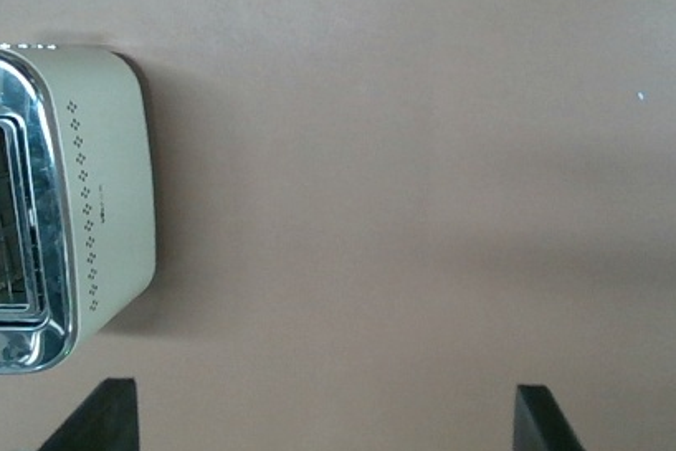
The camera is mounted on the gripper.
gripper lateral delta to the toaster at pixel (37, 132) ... 226 mm to the left
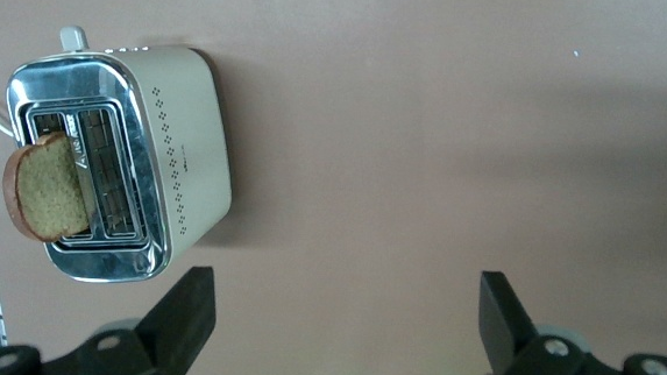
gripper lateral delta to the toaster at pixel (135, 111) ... 232 mm to the left
